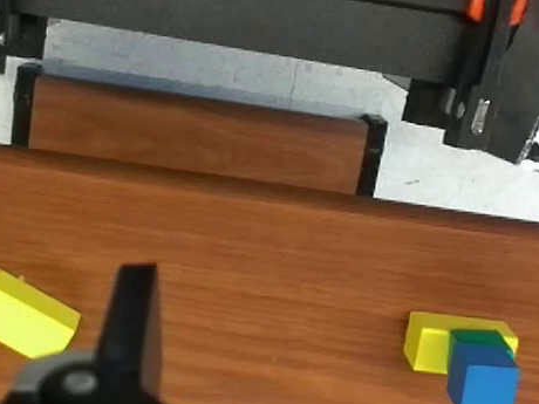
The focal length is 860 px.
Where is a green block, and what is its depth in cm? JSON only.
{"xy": [484, 339], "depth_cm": 49.4}
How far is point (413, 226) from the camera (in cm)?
52.1
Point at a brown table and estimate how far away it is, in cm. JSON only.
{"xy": [275, 289], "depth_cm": 53.5}
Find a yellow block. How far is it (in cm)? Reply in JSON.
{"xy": [22, 313], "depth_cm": 48.8}
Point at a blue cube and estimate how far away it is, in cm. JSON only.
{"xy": [484, 389], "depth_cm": 45.7}
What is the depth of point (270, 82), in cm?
121.4
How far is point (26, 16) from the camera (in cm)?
49.6
